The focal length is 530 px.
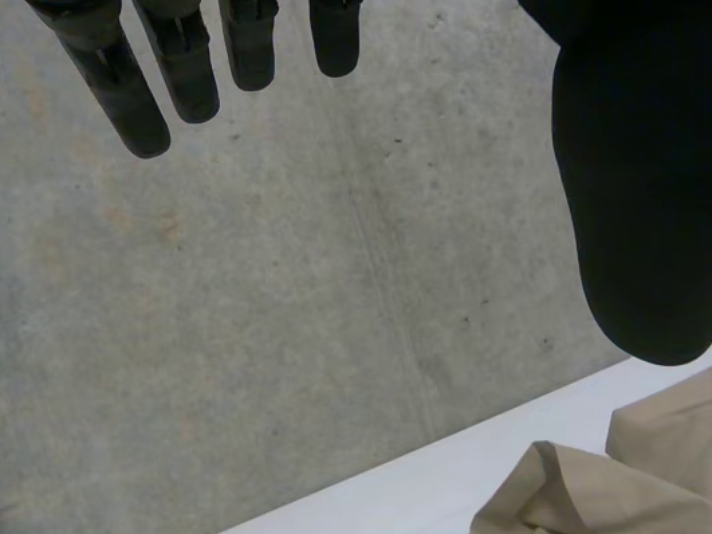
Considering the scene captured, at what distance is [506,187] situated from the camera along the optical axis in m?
0.77

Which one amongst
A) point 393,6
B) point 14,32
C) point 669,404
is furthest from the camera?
point 393,6

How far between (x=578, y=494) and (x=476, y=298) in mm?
369

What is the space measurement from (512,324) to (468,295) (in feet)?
0.28

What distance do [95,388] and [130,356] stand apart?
58 millimetres

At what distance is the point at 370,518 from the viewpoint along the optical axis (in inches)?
25.14

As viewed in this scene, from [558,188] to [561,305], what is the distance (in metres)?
0.18

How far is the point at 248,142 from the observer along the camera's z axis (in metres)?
0.68

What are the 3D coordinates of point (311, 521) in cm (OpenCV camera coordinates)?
(-5.6, 32.3, 66.2)

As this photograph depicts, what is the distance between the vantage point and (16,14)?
60.6cm

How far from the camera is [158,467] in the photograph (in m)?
0.68

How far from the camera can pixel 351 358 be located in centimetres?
72.7

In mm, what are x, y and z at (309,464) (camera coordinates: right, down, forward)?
(-65, 272, 719)

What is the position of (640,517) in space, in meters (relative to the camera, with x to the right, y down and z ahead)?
(0.216, 0.191, 0.397)

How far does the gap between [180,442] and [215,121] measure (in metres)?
0.42

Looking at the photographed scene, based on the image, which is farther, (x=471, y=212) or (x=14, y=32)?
(x=471, y=212)

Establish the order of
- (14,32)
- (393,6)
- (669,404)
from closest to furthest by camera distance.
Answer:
(669,404) < (14,32) < (393,6)

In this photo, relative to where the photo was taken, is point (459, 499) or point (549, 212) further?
point (549, 212)

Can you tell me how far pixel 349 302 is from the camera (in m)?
0.72

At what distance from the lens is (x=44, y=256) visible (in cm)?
63.2

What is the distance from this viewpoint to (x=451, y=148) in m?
0.75

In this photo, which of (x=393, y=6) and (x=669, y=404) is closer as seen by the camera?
(x=669, y=404)

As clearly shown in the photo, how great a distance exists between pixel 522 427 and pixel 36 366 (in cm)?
63.8
